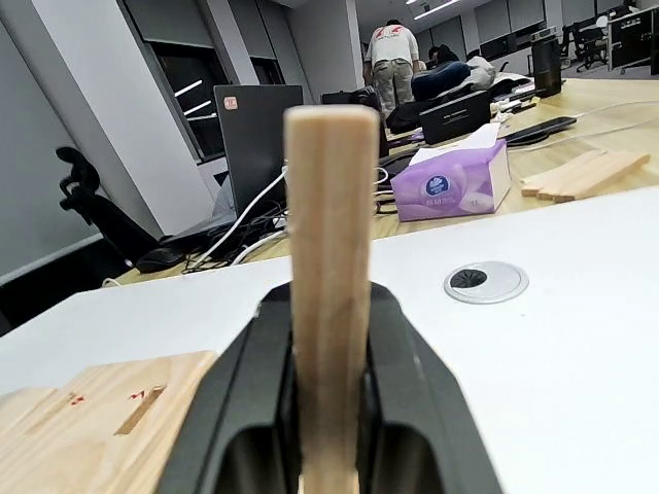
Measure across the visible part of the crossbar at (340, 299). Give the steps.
Physical size ≈ 1.5 cm
Endpoints: (291, 299), (369, 299)
Apparent size = 369 - 291 = 78 px
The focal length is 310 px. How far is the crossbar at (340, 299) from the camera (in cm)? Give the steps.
Depth = focal length × physical size / apparent size = 310 × 1.5 / 78 = 6.0 cm
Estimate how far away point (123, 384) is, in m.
0.229
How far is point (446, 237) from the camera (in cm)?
32.6
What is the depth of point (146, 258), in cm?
64.4
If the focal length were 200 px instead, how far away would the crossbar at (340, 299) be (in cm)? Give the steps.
Depth = focal length × physical size / apparent size = 200 × 1.5 / 78 = 3.8 cm
